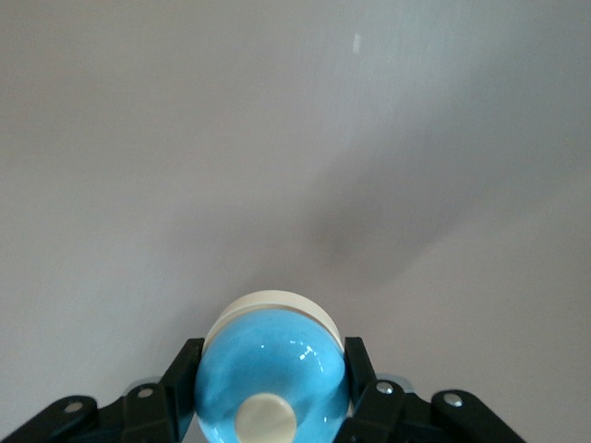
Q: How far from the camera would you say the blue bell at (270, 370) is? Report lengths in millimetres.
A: 115 millimetres
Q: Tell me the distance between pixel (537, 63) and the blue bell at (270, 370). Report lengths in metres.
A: 0.25 metres
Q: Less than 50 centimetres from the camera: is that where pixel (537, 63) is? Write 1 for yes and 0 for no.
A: 1
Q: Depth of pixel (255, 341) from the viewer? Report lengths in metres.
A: 0.12 metres
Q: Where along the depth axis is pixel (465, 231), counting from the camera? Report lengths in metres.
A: 0.25 metres
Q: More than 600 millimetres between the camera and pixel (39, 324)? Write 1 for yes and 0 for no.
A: 0
